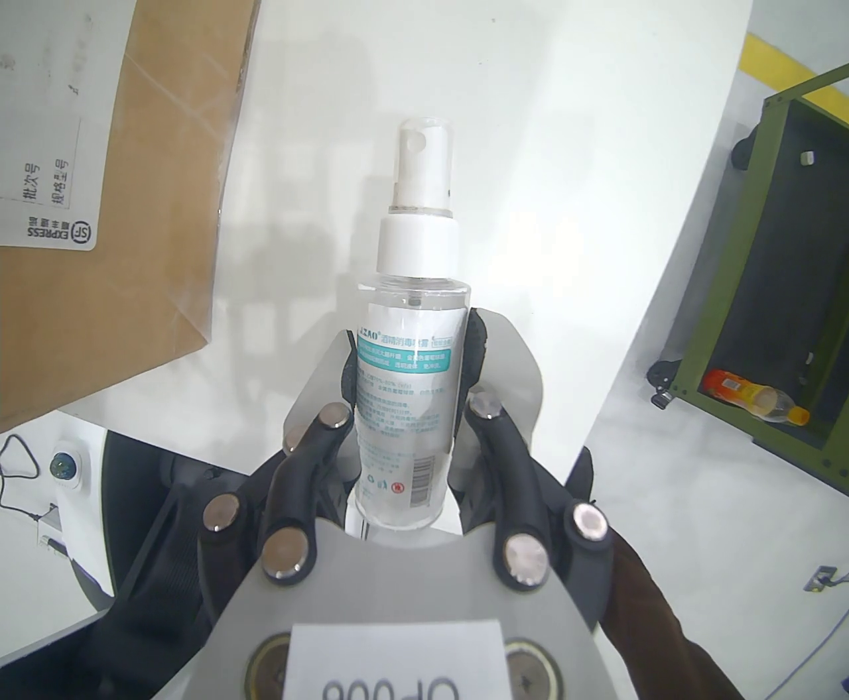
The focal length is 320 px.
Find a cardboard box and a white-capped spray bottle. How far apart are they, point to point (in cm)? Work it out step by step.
Cardboard box: pixel (83, 321), depth ~ 10.3 cm
White-capped spray bottle: pixel (411, 331), depth ~ 10.4 cm
Difference across the image ~ 11.1 cm
Depth difference = 10.4 - 10.3 = 0.1 cm
Straight-line distance = sqrt(difference across the image**2 + depth difference**2) = sqrt(11.1**2 + 0.1**2) = 11.1 cm
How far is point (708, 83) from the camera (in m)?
0.139
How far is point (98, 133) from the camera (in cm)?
9.2
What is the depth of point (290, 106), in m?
0.151
